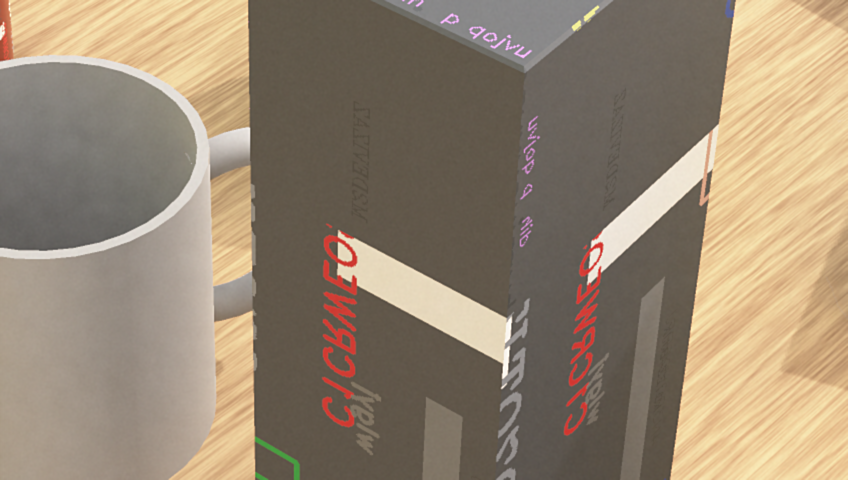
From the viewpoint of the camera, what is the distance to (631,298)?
568mm

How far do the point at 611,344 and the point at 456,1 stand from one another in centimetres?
10.9

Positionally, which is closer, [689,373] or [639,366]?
[639,366]

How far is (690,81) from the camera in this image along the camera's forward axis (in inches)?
21.38

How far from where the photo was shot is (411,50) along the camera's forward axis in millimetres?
493

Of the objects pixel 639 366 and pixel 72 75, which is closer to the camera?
pixel 639 366

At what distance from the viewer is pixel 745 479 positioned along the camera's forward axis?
70.2 centimetres

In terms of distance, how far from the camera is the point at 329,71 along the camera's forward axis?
511mm

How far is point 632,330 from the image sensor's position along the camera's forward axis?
577mm

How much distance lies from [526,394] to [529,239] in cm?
4.6

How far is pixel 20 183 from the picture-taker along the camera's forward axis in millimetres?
708

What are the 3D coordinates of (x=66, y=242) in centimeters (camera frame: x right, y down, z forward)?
(-10.0, 0.1, 72.6)

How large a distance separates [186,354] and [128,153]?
61mm

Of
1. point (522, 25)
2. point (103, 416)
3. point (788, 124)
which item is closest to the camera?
point (522, 25)

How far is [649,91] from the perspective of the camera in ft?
1.732

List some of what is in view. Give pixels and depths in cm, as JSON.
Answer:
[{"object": "mug", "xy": [117, 302], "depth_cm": 64.2}]

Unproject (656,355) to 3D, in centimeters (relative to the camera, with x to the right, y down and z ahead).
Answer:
(5.3, 2.6, 59.6)

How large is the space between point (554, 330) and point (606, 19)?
7.5 cm
